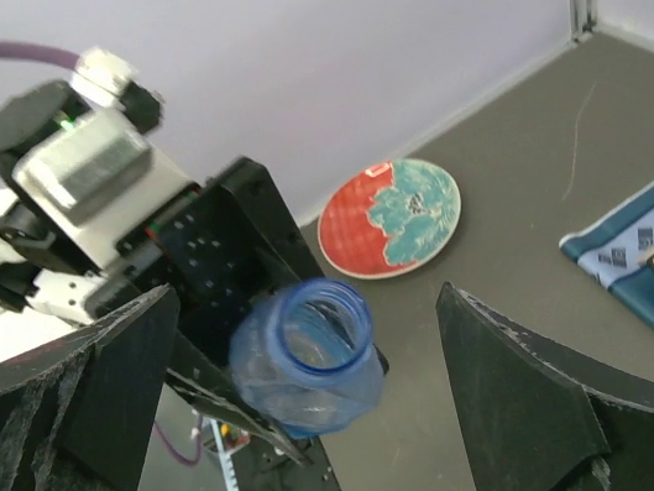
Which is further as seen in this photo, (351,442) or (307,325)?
(351,442)

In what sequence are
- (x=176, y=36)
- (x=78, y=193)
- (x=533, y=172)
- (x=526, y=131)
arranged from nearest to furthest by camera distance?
(x=78, y=193), (x=176, y=36), (x=533, y=172), (x=526, y=131)

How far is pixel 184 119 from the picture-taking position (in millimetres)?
699

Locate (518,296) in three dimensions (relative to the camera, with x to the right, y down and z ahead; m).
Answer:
(0.231, 0.061, 0.588)

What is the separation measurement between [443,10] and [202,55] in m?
0.379

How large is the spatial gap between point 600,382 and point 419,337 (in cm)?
54.2

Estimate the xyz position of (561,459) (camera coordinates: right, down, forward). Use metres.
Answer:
(0.038, 0.034, 0.079)

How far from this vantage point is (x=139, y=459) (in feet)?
0.390

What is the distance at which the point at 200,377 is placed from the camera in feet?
0.724

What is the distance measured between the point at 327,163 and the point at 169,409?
1.521 feet

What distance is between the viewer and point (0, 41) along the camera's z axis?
1.804 feet

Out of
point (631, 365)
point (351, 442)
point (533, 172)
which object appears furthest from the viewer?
point (533, 172)

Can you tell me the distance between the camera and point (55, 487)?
0.262 feet

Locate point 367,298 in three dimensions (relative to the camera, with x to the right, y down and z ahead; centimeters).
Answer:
(5.6, 7.3, 67.3)

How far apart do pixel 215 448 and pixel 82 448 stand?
1.958 ft

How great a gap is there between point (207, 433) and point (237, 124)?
0.445 meters

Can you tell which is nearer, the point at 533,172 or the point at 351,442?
the point at 351,442

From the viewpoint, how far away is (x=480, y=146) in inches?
29.62

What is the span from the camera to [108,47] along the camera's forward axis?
60.2 centimetres

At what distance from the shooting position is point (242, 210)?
229mm

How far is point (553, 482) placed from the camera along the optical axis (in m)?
0.082

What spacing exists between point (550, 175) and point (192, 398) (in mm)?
595

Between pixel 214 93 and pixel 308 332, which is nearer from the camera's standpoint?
pixel 308 332
